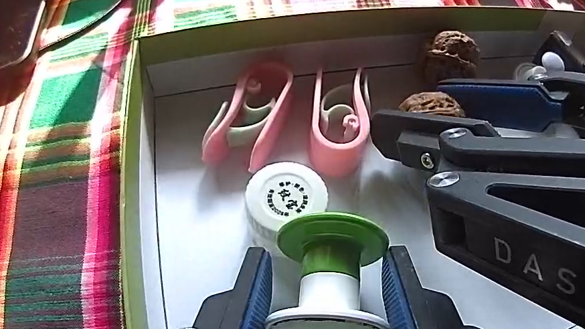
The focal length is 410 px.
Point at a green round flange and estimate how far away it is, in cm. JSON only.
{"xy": [323, 241], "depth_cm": 11.2}
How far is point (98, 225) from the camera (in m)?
0.14
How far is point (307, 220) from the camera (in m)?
0.11
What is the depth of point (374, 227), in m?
0.11
